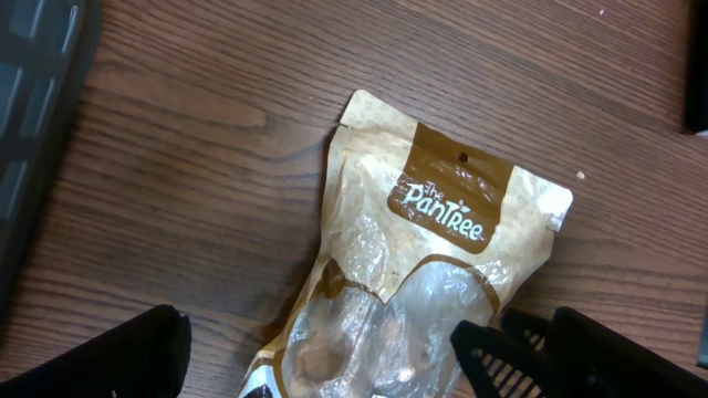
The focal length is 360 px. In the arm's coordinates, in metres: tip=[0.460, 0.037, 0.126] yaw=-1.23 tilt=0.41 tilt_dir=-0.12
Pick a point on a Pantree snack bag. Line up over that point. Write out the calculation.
Pantree snack bag: pixel (440, 217)
Where the gripper would land: (313, 235)
Error right in the image ≈ 0.073 m
Error up in the image ≈ 0.013 m
Image right, in the arm's axes = (cos(yaw), sin(yaw)) = (cos(-1.23), sin(-1.23)) = (0.334, -0.942)
Image up, in the arm's axes = (-sin(yaw), cos(yaw)) = (0.942, 0.334)
Move = error right * image right + error up * image up = 0.073 * (0.334, -0.942) + 0.013 * (0.942, 0.334) = (0.037, -0.064) m
Goal = tip + move = (0.460, 0.037) + (0.037, -0.064) = (0.497, -0.027) m
Distance to move = sqrt(0.037^2 + (-0.064)^2) = 0.074 m
Lined up already (within 0.02 m)? 0.074 >= 0.02, so no
